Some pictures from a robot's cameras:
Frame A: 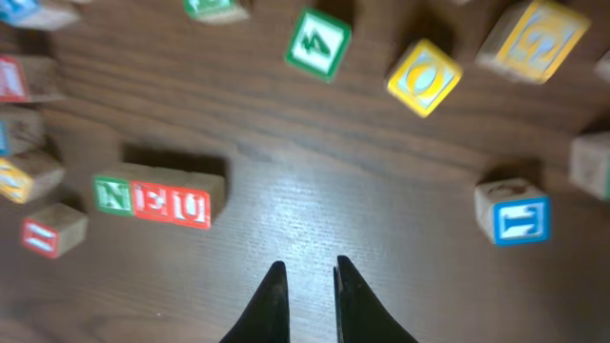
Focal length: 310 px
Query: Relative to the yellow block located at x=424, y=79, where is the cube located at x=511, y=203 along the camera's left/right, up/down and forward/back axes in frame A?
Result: 5.8 centimetres right, 7.0 centimetres down, 1.5 centimetres forward
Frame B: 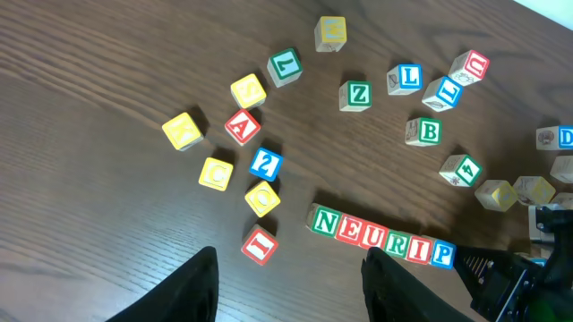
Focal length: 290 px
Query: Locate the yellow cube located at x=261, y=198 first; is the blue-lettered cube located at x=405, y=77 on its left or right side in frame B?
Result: right
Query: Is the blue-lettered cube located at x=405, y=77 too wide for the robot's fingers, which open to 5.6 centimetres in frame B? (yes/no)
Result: no
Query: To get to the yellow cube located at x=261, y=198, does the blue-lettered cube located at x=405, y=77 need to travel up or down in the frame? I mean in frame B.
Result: down
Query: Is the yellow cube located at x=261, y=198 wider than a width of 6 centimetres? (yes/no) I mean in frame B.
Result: no
